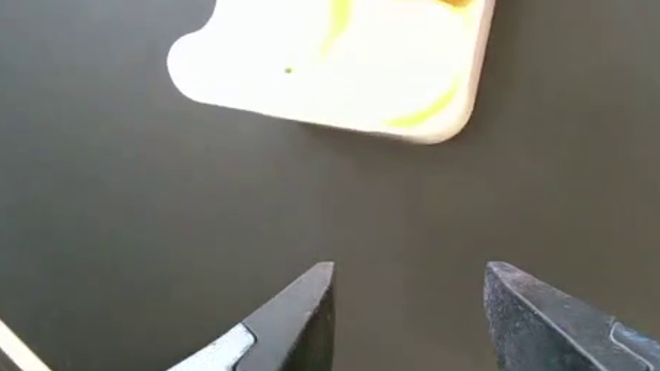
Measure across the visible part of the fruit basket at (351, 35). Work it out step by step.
True size ≈ 13.9 cm
Edge pixels: (216, 1), (485, 49)
Size in the image = √((485 − 216)² + (49 − 1)²) = 273 px
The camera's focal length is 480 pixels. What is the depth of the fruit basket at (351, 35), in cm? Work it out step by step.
Depth = focal length × true size ÷ size in the image = 480 × 13.9 ÷ 273 = 24.4 cm
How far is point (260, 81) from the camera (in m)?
0.26
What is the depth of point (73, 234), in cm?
33.5
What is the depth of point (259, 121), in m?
0.29
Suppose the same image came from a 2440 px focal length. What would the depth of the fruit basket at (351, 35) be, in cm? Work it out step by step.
Depth = focal length × true size ÷ size in the image = 2440 × 13.9 ÷ 273 = 124.2 cm
